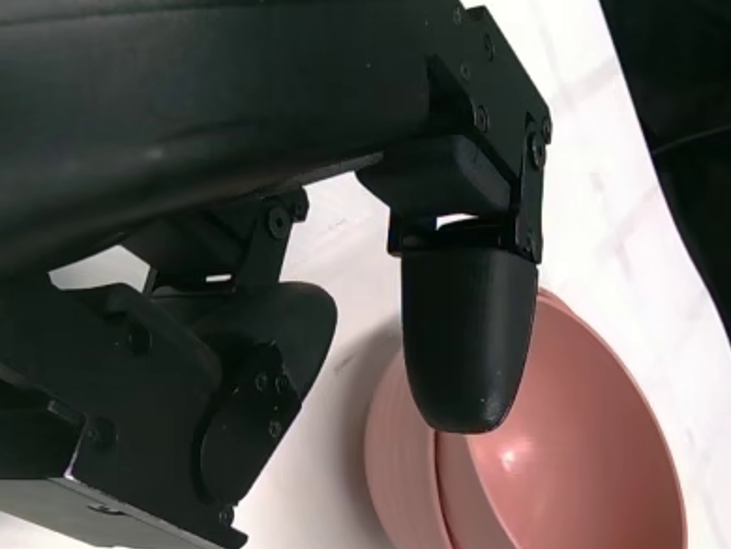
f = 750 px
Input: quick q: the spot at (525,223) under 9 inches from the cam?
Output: Yep
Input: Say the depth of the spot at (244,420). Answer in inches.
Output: 4.4 inches
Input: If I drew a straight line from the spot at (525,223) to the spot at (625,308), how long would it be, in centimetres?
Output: 34.5 centimetres
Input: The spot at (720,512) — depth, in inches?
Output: 20.0 inches
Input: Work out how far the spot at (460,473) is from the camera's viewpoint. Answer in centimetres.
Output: 21.7 centimetres
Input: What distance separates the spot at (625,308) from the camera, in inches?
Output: 17.7 inches
